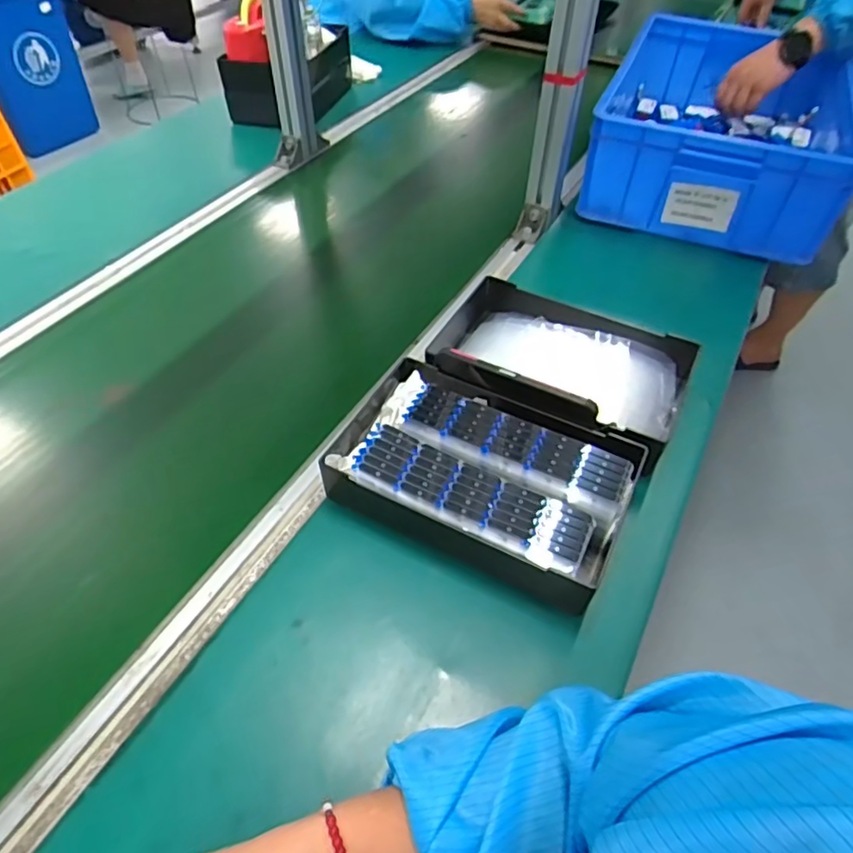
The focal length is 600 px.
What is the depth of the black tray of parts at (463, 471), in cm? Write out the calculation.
Edges: (322, 454), (605, 564)
True span: about 28.0 cm
Span in the image = sqrt((605 - 322)^2 + (564 - 454)^2) = 304 px
Distance = focal length * true span / span in the image = 600 * 28.0 / 304 = 55.3 cm
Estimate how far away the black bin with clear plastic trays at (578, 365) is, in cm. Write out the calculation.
Edges: (456, 310), (673, 422)
True span: about 26.0 cm
Span in the image = sqrt((673 - 456)^2 + (422 - 310)^2) = 244 px
Distance = focal length * true span / span in the image = 600 * 26.0 / 244 = 63.9 cm
